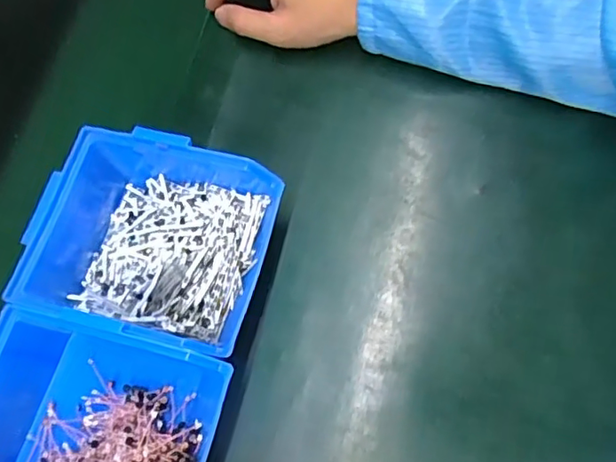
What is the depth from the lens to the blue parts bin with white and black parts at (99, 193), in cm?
35.5
